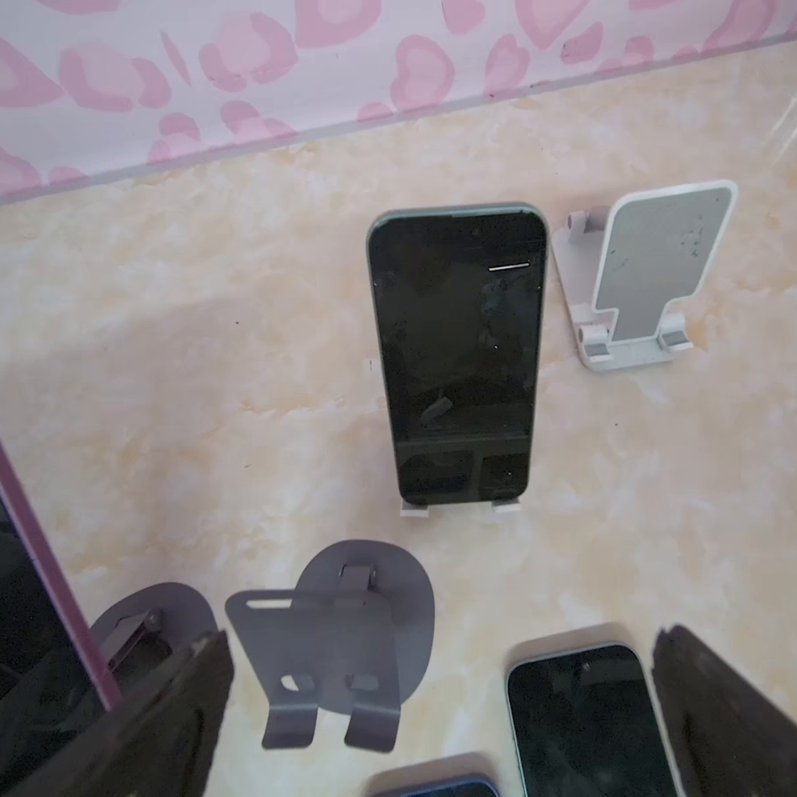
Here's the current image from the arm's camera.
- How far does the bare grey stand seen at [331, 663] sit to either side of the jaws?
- It's 4.1 centimeters to the left.
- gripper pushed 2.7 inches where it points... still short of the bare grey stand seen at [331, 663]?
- no
